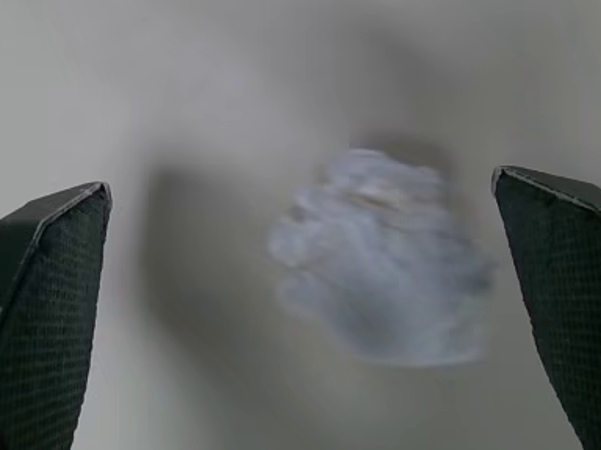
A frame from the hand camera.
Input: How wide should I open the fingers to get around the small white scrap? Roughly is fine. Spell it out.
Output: Four centimetres.
